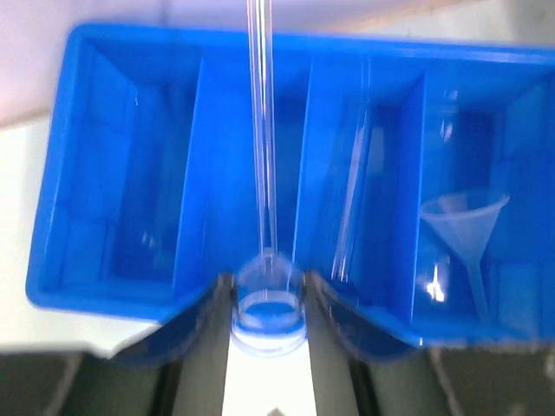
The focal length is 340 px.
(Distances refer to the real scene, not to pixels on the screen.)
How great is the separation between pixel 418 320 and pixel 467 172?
128 millimetres

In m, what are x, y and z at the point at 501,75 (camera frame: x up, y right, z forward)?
(0.097, 0.159, 0.240)

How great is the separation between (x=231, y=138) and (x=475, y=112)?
20.7 cm

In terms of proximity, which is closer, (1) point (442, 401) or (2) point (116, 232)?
(1) point (442, 401)

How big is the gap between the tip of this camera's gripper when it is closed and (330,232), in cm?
14.2

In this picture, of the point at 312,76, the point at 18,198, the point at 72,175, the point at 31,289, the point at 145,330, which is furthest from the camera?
the point at 18,198

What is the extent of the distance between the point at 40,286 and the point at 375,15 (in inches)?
13.46

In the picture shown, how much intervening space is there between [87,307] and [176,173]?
13.1 centimetres

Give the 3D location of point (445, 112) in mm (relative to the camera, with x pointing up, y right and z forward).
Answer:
(83, 138, 283)

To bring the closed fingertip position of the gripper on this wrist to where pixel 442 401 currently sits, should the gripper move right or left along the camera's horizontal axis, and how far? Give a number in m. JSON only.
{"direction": "right", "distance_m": 0.021}

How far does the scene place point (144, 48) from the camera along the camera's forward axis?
246 mm

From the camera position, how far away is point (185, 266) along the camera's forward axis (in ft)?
0.832

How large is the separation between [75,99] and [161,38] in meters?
0.074

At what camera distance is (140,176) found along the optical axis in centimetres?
29.9

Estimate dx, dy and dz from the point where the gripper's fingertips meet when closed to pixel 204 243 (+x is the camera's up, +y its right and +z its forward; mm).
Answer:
(-11, -63, 140)

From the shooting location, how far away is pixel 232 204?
0.965ft

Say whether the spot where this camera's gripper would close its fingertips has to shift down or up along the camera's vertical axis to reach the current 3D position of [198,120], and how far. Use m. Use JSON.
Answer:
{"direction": "up", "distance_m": 0.085}

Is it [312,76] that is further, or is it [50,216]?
[312,76]

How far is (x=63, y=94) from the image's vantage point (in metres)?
0.231

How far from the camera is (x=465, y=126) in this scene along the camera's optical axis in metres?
0.281

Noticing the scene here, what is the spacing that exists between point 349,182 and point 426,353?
24.9cm

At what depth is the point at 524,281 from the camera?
9.33 inches

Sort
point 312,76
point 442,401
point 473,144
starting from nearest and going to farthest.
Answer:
point 442,401 → point 312,76 → point 473,144

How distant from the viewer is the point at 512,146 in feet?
0.845

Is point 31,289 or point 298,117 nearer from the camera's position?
point 31,289

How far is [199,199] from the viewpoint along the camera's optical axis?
271 mm

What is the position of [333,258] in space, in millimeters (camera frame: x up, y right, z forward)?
(-40, 44, 283)
